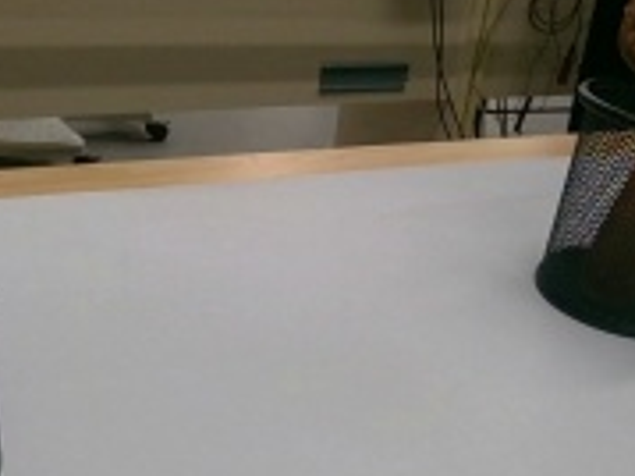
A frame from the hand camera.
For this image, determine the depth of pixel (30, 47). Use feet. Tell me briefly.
Along the camera's viewing axis, pixel (30, 47) is 4.5 feet out.
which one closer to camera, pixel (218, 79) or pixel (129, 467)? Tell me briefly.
Of pixel (218, 79) and pixel (129, 467), nearest the camera position is pixel (129, 467).
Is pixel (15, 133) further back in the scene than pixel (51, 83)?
yes
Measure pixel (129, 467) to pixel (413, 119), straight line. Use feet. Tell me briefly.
Pixel (129, 467) and pixel (413, 119) are 5.3 feet apart.
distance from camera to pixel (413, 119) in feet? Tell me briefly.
Pixel (413, 119) has a depth from the camera of 5.9 feet.
